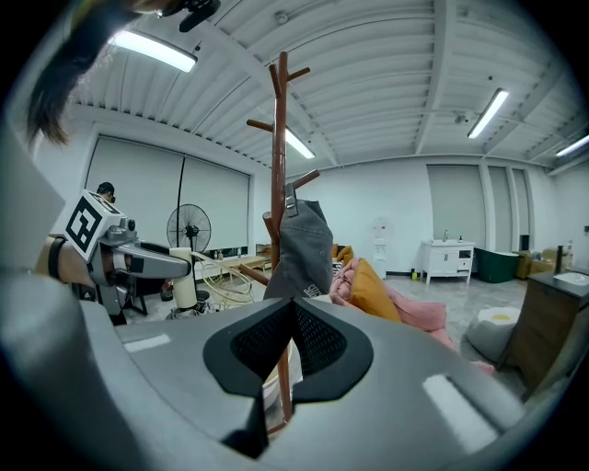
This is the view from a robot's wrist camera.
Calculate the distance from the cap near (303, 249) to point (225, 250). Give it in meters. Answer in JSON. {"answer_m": 3.408}
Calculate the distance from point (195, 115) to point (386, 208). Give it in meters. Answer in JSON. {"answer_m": 4.103}
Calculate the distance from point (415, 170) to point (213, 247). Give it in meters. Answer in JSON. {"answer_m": 4.858}
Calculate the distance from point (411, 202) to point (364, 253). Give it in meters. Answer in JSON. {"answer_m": 1.509}
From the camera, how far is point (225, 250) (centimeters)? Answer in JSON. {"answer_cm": 315.4}
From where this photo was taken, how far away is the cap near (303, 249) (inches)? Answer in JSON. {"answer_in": 9.2}
